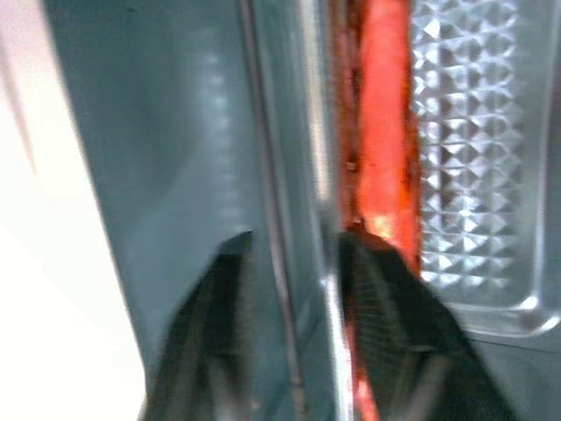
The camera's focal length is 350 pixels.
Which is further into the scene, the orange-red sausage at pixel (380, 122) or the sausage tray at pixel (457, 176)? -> The sausage tray.
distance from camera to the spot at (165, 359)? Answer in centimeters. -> 6.2 centimeters.
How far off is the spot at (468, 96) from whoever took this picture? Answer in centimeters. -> 21.8 centimeters.
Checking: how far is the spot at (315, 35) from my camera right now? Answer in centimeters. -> 8.5 centimeters.
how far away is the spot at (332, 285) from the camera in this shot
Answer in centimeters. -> 9.1 centimeters.
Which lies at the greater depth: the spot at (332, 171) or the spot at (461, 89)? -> The spot at (461, 89).
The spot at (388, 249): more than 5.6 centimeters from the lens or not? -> Yep.
